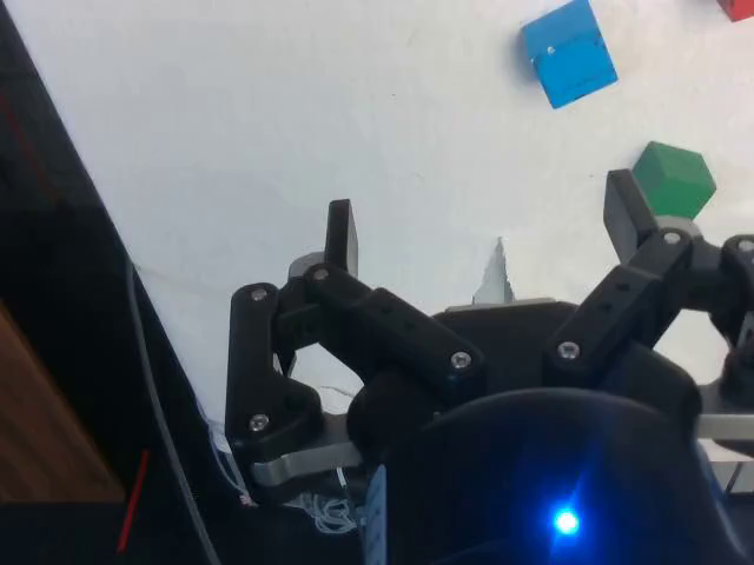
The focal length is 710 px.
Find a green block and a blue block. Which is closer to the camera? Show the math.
Green block: at (674, 177), depth ≈ 57.4 cm
Blue block: at (567, 47), depth ≈ 50.0 cm
Depths: 50.0 < 57.4
Closer to the camera: blue block
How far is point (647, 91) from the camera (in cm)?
57.6
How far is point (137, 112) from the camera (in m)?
0.604
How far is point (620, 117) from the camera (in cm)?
59.4
